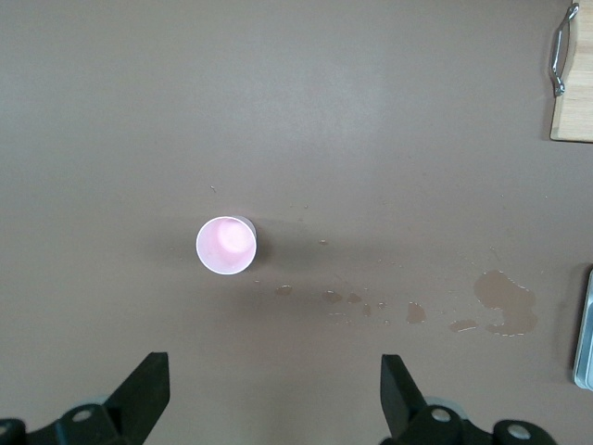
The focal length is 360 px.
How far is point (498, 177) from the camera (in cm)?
52.3
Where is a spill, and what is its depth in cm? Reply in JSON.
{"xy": [497, 292], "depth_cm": 55.2}
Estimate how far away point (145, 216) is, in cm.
53.1
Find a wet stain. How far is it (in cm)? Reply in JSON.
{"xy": [464, 324], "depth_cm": 56.1}
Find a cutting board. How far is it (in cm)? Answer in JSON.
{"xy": [573, 110], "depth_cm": 50.2}
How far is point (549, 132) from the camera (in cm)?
51.2
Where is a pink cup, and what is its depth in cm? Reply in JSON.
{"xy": [225, 241], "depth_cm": 52.7}
